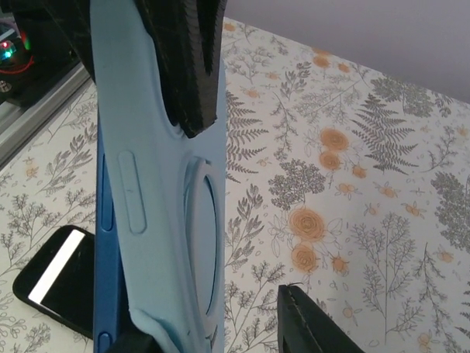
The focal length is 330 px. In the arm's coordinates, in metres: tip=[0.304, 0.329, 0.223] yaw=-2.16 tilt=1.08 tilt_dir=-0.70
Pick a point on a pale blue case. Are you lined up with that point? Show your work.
Pale blue case: pixel (164, 167)
Where the gripper would land if lowered vertically: (225, 316)
Gap right in the picture: about -0.023 m
Gap up in the picture: about 0.018 m
Picture right, in the arm's axes = (cos(yaw), sin(yaw)) = (cos(-2.16), sin(-2.16)) = (-0.556, -0.831)
Picture up, in the arm's axes = (-sin(yaw), cos(yaw)) = (0.831, -0.556)
Move = gap right * picture right + gap up * picture up = -0.023 * (-0.556, -0.831) + 0.018 * (0.831, -0.556) = (0.028, 0.009) m
Goal = tip + move = (0.304, 0.329) + (0.028, 0.009) = (0.332, 0.338) m
Length of the move = sqrt(0.028^2 + 0.009^2) = 0.029 m
Lined up (within 0.02 m)? 0.029 >= 0.02, so no
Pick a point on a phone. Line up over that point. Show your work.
Phone: pixel (53, 283)
Where the gripper would land if lowered vertically: (225, 316)
Gap right in the picture: about -0.116 m
Gap up in the picture: about 0.071 m
Picture right, in the arm's axes = (cos(yaw), sin(yaw)) = (cos(-2.16), sin(-2.16)) = (-0.556, -0.831)
Picture up, in the arm's axes = (-sin(yaw), cos(yaw)) = (0.831, -0.556)
Move = gap right * picture right + gap up * picture up = -0.116 * (-0.556, -0.831) + 0.071 * (0.831, -0.556) = (0.123, 0.057) m
Goal = tip + move = (0.304, 0.329) + (0.123, 0.057) = (0.427, 0.386) m
Length of the move = sqrt(0.123^2 + 0.057^2) = 0.136 m
Already lined up (within 0.02 m)? 0.136 >= 0.02, so no
